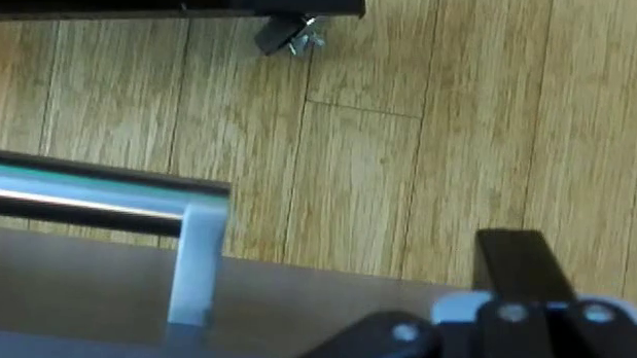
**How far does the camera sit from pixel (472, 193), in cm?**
85.7 centimetres.

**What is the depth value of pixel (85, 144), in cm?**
Somewhere near 83.4 centimetres.

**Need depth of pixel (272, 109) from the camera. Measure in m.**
About 0.851 metres.

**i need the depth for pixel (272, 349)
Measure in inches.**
Estimated at 6.5 inches.

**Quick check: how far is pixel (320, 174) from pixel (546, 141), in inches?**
About 10.5 inches apart.

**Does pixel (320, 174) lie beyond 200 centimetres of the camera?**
No

